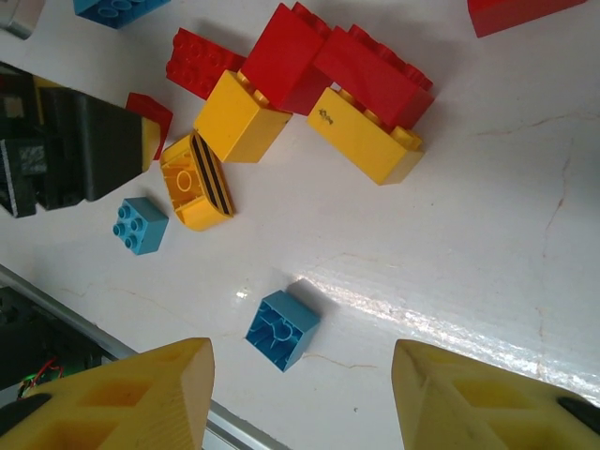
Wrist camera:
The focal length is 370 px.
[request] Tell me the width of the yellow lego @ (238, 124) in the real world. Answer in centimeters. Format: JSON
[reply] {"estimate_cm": 4.3}
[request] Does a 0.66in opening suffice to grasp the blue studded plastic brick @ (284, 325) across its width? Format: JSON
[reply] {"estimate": false}
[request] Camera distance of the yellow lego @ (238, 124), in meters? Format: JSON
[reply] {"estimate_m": 0.194}
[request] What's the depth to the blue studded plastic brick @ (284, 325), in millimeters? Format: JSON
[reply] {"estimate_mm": 223}
